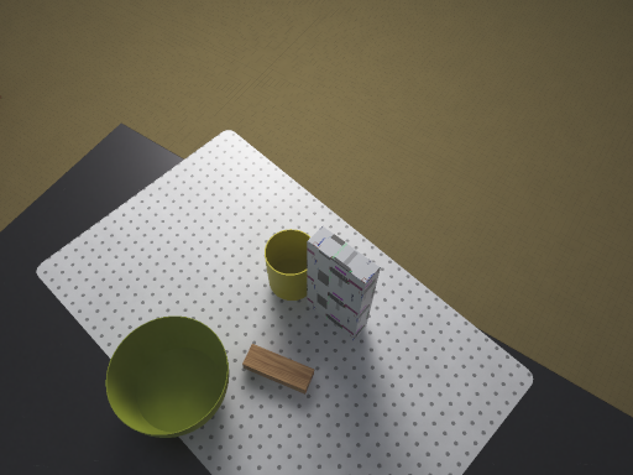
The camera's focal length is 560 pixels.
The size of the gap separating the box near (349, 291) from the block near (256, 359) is 0.07 metres.
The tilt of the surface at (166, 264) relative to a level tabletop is 0°.
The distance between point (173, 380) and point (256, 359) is 0.12 metres.
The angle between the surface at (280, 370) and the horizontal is 1°.
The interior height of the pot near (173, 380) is 0.07 metres.
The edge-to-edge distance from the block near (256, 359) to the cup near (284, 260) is 0.08 metres.
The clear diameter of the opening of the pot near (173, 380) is 0.15 metres.
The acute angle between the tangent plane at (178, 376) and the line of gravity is 90°.
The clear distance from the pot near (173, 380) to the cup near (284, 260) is 0.11 metres.
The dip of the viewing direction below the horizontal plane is 60°.
